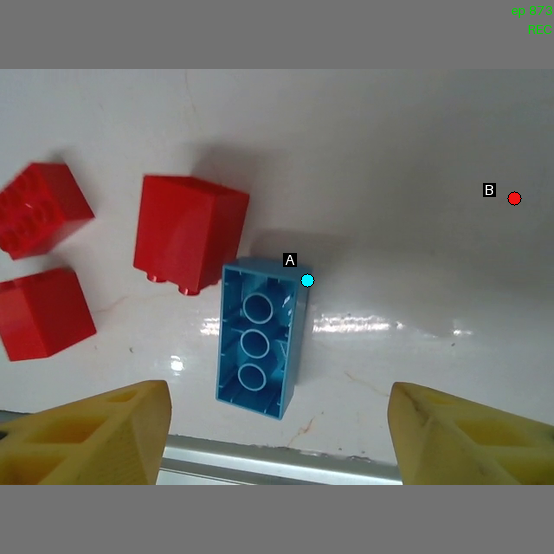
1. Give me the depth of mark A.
142 millimetres
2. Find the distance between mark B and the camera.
117 millimetres
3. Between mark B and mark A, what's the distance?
80 millimetres
